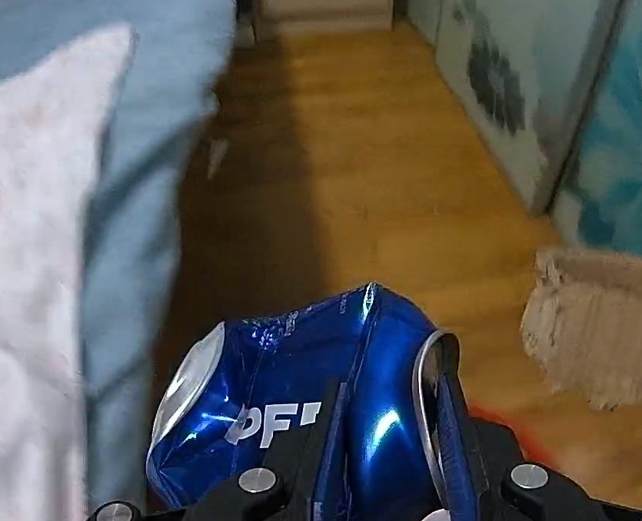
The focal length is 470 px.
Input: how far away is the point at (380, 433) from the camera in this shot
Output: About 0.107 m
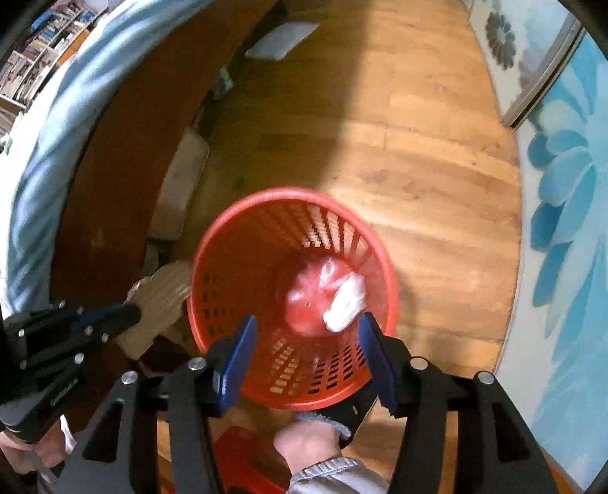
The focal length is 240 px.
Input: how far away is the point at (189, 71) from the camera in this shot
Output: About 0.242 m
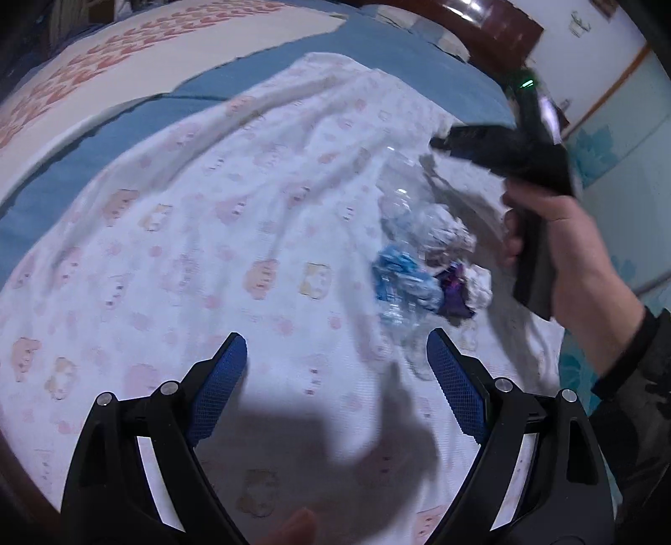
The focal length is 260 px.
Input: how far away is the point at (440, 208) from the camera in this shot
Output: About 0.202 m
